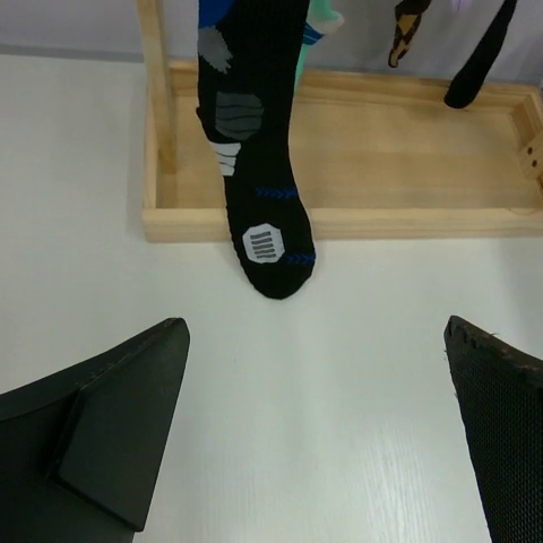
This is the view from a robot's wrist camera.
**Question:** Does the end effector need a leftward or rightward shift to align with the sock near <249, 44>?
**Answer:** Left!

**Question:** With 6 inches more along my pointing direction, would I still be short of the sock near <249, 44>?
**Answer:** yes

